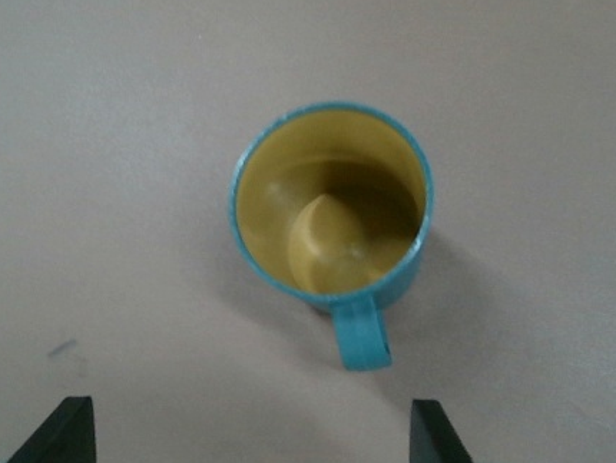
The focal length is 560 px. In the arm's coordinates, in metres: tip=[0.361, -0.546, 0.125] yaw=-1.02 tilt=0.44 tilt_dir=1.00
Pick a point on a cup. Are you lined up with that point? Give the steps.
Cup: pixel (331, 198)
Spot straight below the gripper: (321, 417)
Error right in the picture: about 0.012 m
Error up in the picture: about 0.118 m
Picture right, in the arm's axes = (cos(yaw), sin(yaw)) = (cos(-1.02), sin(-1.02)) = (0.523, -0.852)
Picture up, in the arm's axes = (-sin(yaw), cos(yaw)) = (0.852, 0.523)
Move = error right * picture right + error up * picture up = 0.012 * (0.523, -0.852) + 0.118 * (0.852, 0.523) = (0.107, 0.051) m
Target = tip + move = (0.361, -0.546) + (0.107, 0.051) = (0.468, -0.495) m
Distance to move = sqrt(0.107^2 + 0.051^2) = 0.119 m
Lined up (within 0.02 m)? 0.119 >= 0.02, so no
